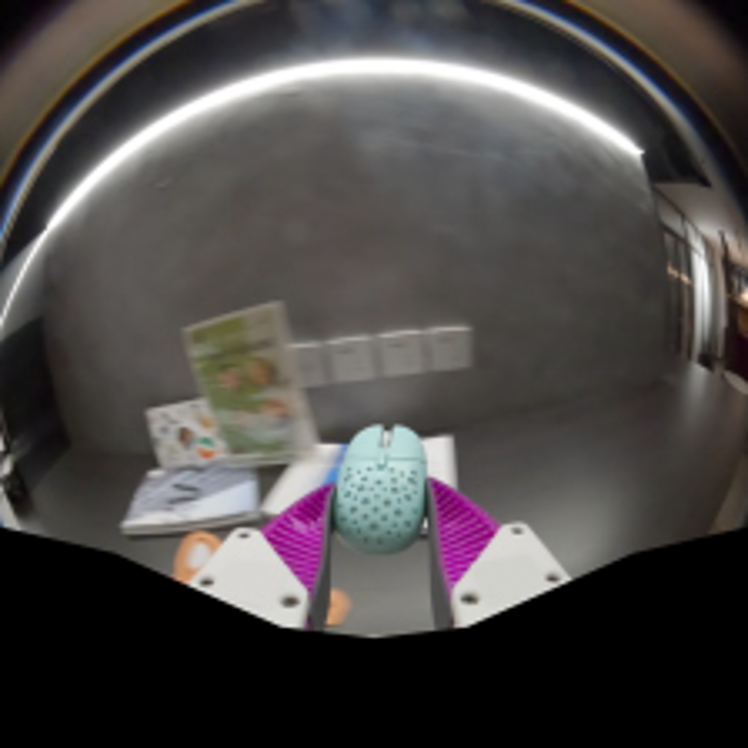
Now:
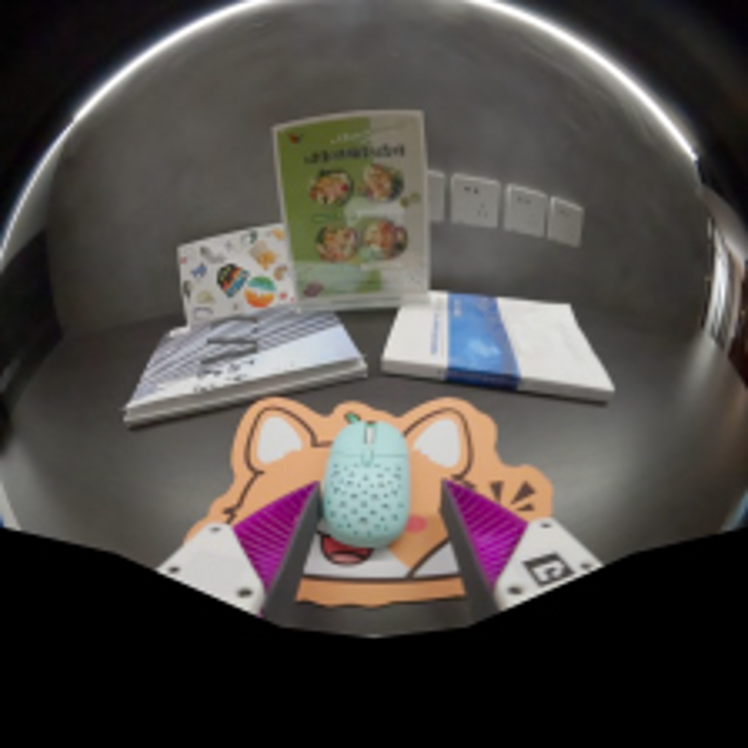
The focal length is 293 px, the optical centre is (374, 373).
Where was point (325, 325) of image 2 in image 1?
[243, 480]
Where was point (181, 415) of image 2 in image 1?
[156, 534]
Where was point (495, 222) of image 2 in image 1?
[371, 372]
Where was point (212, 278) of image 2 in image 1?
[173, 436]
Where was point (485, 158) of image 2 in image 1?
[354, 315]
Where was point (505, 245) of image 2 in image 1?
[388, 389]
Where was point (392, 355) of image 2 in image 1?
[269, 508]
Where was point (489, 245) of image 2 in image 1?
[372, 393]
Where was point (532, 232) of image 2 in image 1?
[410, 370]
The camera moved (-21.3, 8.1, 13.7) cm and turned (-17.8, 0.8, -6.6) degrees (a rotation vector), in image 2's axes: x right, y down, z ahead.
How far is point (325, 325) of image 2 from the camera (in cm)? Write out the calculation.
Match in image 1: (243, 480)
Lens distortion: too large to triangulate
Depth: about 40.5 cm
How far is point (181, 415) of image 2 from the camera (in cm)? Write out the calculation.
Match in image 1: (156, 534)
Lens distortion: too large to triangulate
Depth: about 27.0 cm
